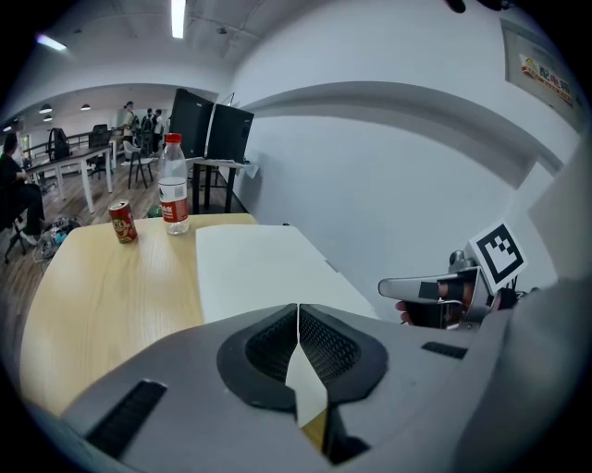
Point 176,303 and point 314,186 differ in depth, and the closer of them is point 176,303.
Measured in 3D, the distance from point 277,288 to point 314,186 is 88.6 centimeters.
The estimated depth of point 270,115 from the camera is 129.2 centimeters.
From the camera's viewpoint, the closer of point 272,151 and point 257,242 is point 257,242.
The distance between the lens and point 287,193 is 119.5 centimeters.
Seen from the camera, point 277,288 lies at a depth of 19.9 centimeters.
